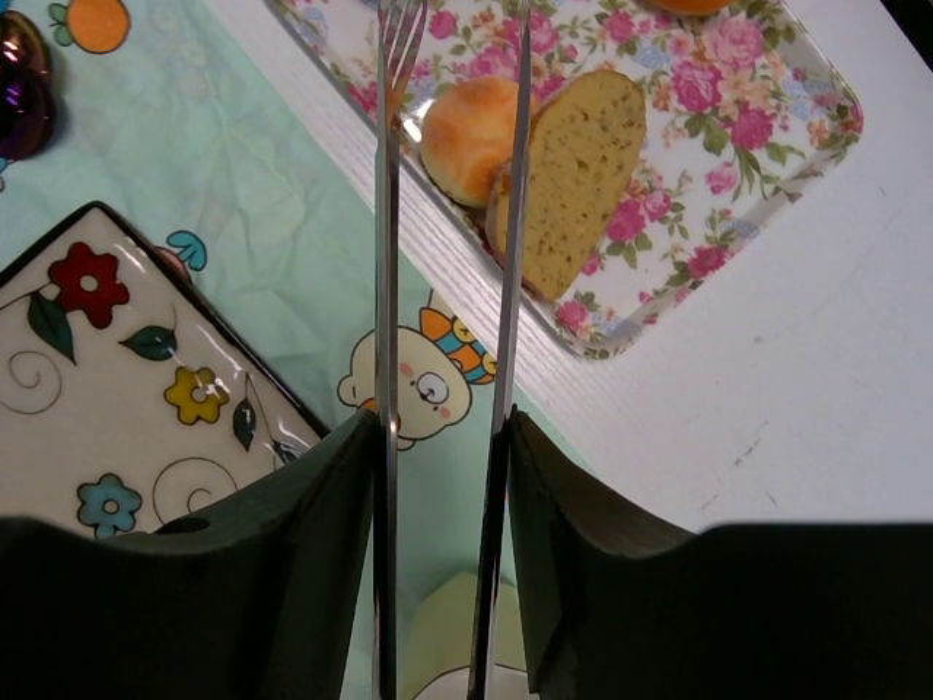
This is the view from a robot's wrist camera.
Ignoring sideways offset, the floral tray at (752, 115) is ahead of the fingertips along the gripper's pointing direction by 0.233 m.
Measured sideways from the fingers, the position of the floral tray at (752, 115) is 0.169 m right.
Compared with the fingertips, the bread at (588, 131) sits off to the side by 0.064 m right.
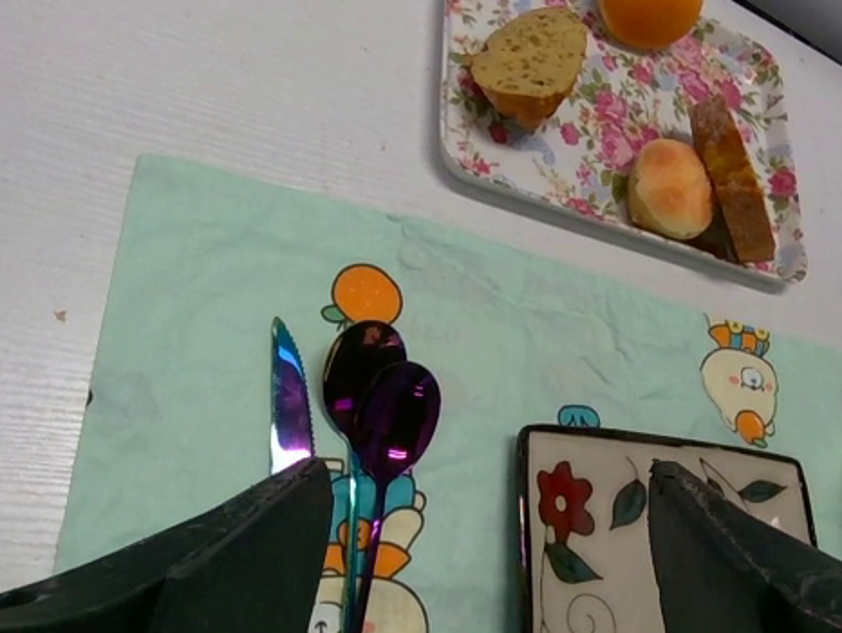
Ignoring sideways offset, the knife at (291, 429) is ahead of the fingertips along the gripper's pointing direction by 0.105 m.
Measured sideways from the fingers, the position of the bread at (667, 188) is 0.099 m right.
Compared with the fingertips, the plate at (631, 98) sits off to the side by 0.085 m right.
